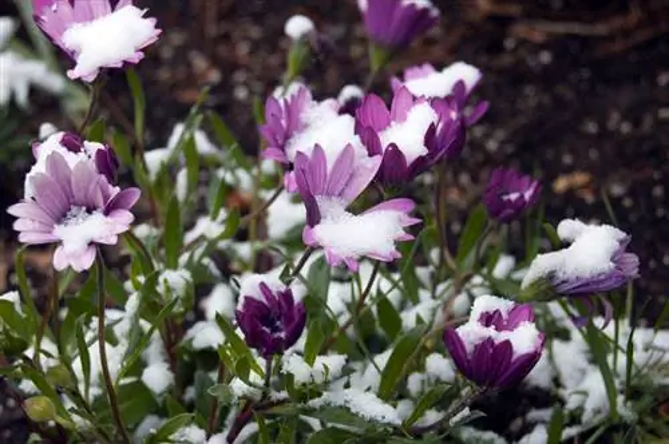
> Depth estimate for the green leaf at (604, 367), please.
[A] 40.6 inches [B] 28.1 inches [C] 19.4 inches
B
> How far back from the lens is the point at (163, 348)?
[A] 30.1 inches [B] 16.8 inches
A
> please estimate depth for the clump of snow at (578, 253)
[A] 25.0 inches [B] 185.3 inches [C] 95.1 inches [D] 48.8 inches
A
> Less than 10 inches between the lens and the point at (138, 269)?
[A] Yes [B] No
B
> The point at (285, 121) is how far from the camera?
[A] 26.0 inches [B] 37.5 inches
A
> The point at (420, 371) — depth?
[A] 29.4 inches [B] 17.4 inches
A
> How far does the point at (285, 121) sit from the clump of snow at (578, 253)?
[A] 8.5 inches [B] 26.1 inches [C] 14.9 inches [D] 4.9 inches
D
